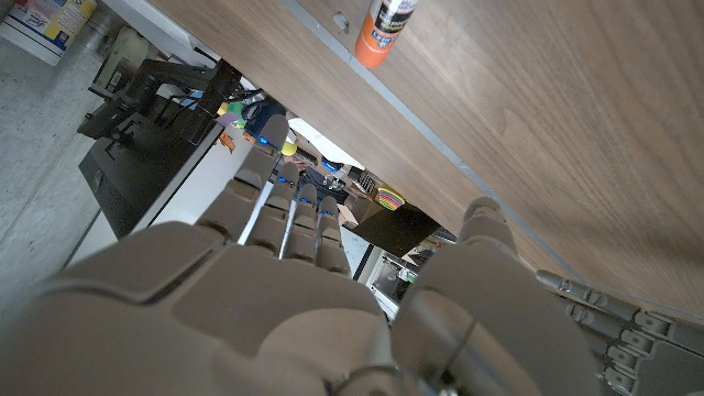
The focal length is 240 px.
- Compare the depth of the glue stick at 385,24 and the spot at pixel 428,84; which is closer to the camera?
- The glue stick at 385,24
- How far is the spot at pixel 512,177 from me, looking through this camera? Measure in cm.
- Approximately 28.8cm
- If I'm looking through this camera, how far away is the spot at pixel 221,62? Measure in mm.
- Approximately 472mm
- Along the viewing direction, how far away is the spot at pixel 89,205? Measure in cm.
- Approximately 156.6cm
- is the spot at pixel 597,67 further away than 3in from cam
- Yes
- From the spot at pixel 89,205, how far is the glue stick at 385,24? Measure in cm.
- Approximately 219.7cm
